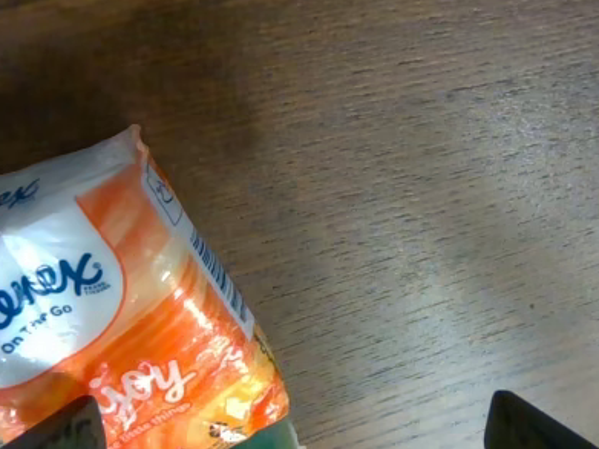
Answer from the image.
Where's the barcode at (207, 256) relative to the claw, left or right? Easy: left.
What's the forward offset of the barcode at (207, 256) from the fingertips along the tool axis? Looks like 1.5 centimetres.
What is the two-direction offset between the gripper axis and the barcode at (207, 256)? You'd move 1.7 centimetres to the left and 2.7 centimetres up.
